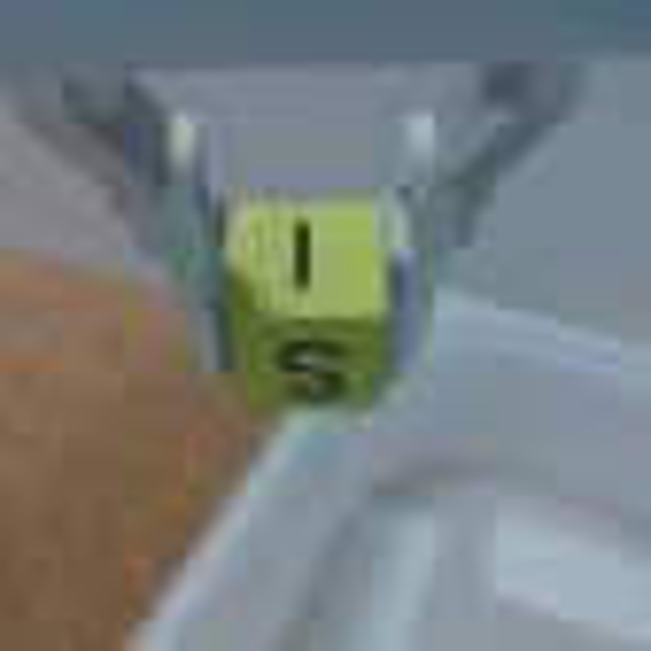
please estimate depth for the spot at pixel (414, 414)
approximately 41.8 centimetres

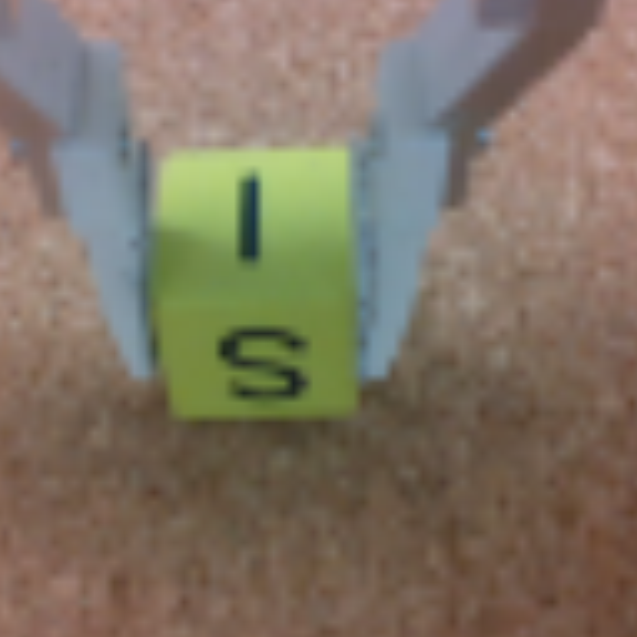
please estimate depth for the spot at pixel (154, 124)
approximately 24.1 centimetres

